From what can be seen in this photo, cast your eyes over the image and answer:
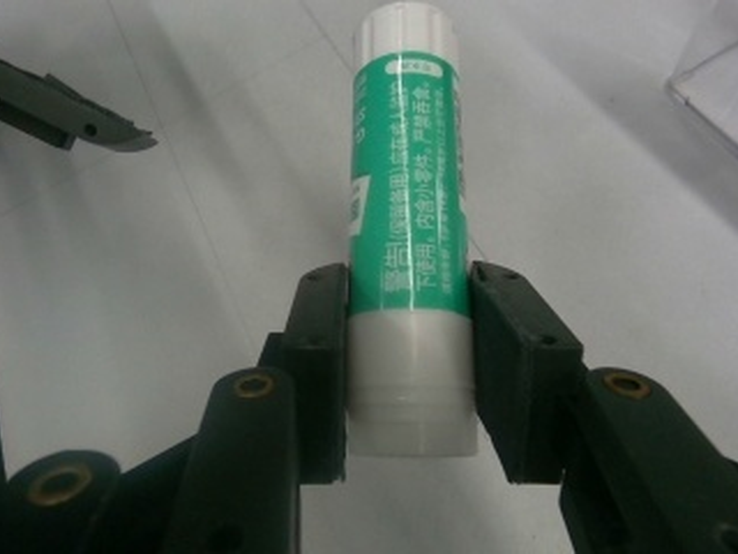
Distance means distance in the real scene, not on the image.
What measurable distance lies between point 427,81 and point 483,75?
14.1 centimetres

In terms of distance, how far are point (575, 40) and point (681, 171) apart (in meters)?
0.075

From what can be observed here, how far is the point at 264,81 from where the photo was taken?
0.241 metres

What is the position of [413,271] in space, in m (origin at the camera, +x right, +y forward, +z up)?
(0.008, 0.087, 0.001)

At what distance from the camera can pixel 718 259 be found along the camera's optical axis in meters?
0.170

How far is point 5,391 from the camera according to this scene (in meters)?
0.205

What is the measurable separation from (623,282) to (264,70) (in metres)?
0.187

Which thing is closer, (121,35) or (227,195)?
(227,195)

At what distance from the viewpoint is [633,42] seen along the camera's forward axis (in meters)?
0.209

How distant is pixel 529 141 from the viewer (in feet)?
0.660

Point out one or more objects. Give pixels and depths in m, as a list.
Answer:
- glue stick [407, 218]: 0.087 m

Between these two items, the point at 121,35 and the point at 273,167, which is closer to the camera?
the point at 273,167

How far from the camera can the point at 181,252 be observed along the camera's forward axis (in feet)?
0.704

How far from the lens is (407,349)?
0.279 feet

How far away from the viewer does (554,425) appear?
7.1 cm

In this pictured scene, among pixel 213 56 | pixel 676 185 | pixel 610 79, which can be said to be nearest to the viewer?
pixel 676 185

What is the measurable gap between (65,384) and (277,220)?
10.9cm

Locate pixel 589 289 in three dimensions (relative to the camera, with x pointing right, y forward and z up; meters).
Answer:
(0.077, 0.175, -0.004)
